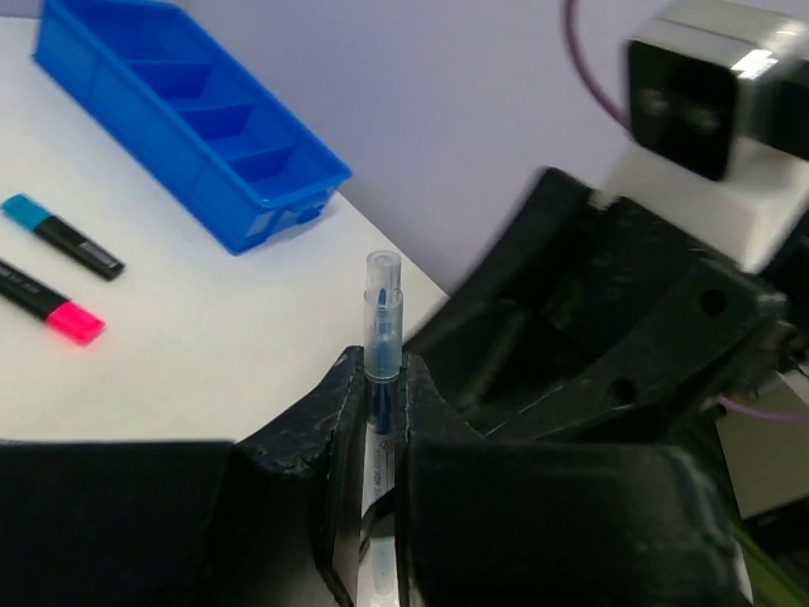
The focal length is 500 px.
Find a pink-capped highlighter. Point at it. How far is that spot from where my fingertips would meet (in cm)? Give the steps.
Where the fingertips would meet: at (384, 363), depth ≈ 14.9 cm
Pink-capped highlighter: at (20, 290), depth ≈ 38.3 cm
Ahead = object depth - fingertip depth = 38.3 - 14.9 = 23.4 cm
Right of the fingertips ≈ -29.4 cm
Down from the fingertips ≈ -3.1 cm
Total distance = √(ahead² + right² + down²) = √(23.4² + (-29.4)² + (-3.1)²) = 37.7 cm
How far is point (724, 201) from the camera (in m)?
0.157
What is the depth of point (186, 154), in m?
0.527
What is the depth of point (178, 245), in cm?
52.5
